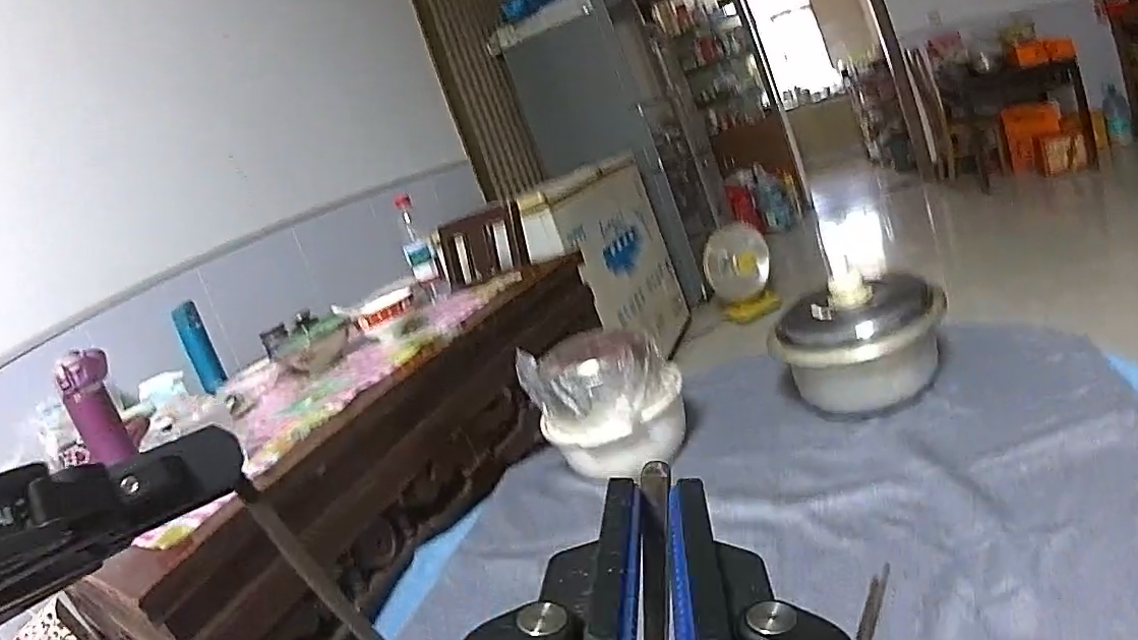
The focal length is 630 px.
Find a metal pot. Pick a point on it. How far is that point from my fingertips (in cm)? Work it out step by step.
Where the fingertips would meet: pixel (651, 504), depth ≈ 12.9 cm
Metal pot: pixel (858, 346), depth ≈ 63.6 cm
Ahead = object depth − fingertip depth = 63.6 − 12.9 = 50.7 cm
Right of the fingertips ≈ 22.3 cm
Down from the fingertips ≈ -2.2 cm
Straight-line distance = √(ahead² + right² + down²) = √(50.7² + 22.3² + (-2.2)²) = 55.4 cm
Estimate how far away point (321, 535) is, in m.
0.57
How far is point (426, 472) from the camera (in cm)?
74.8
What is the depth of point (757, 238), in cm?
286.7
